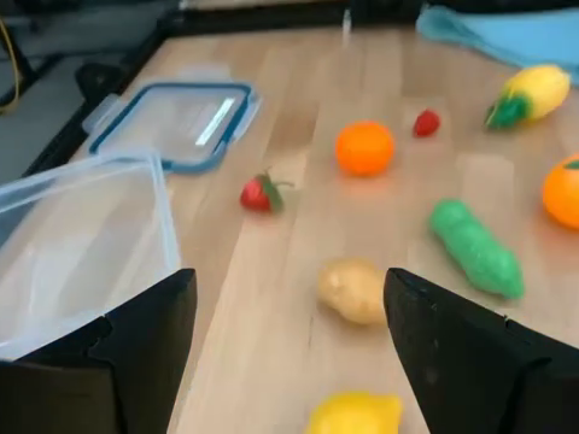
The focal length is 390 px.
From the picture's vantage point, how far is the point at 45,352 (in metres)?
0.058

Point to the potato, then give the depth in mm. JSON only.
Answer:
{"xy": [352, 291], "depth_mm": 261}

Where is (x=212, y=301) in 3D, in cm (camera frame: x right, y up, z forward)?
(-6.0, -6.6, 29.9)

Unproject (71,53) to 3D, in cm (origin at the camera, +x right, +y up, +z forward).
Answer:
(-166.2, 124.8, 283.5)

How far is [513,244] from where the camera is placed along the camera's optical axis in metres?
0.313

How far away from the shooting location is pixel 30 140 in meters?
2.074

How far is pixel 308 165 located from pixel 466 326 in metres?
0.331

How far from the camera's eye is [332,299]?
10.63 inches

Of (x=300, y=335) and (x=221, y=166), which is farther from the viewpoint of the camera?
(x=221, y=166)

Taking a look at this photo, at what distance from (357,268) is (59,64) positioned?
3.220 metres

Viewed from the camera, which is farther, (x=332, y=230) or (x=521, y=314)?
(x=332, y=230)

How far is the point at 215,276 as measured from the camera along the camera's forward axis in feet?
1.035

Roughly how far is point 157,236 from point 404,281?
293mm

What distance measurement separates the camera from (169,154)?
16.61 inches

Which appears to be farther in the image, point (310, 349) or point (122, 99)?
point (122, 99)

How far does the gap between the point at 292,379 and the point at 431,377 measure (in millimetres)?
187

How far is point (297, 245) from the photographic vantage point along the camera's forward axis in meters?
0.330

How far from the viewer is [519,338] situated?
0.072 m
